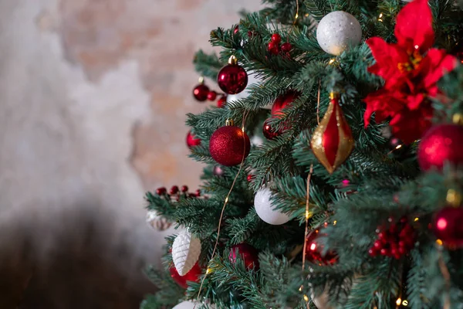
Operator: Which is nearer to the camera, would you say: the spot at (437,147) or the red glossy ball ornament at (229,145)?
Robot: the spot at (437,147)
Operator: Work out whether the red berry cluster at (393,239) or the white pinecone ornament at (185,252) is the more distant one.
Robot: the white pinecone ornament
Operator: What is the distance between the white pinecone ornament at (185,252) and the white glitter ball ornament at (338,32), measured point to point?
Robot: 0.422 metres
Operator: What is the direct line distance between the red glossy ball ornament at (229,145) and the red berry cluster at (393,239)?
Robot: 0.298 metres
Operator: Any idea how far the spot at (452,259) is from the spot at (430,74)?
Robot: 0.238 metres
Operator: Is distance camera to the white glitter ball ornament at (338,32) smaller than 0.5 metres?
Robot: nope
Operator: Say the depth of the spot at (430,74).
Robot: 0.765 metres
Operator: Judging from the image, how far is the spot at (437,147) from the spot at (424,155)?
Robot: 0.020 metres
